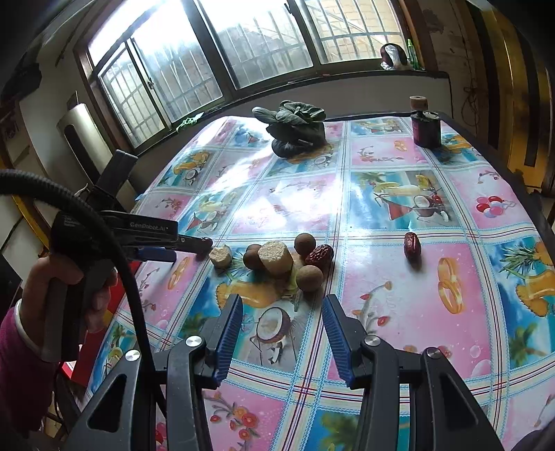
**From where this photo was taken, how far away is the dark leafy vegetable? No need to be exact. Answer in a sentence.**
It's about 38 cm away.

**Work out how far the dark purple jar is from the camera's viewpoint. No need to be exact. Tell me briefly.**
Depth: 27 cm.

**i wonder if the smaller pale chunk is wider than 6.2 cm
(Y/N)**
N

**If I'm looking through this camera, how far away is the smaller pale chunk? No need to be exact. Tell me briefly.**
Close to 23 cm.

